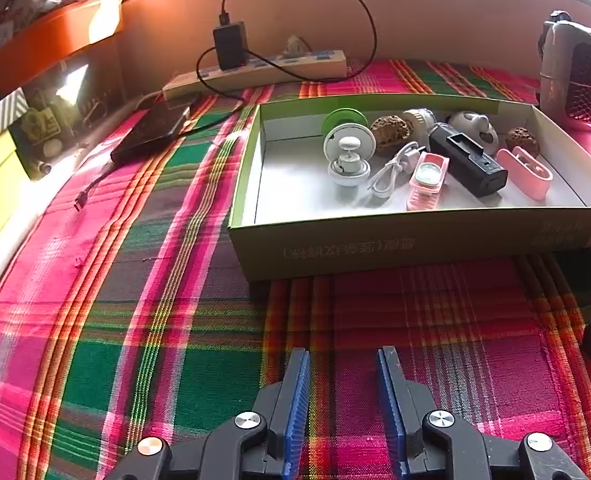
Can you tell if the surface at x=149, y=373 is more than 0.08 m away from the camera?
yes

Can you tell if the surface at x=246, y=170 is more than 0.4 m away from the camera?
no

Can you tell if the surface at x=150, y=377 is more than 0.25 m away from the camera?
no

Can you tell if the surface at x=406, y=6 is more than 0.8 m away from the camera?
no

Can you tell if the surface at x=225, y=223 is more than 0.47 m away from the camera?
no

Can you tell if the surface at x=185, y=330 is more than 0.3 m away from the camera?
no

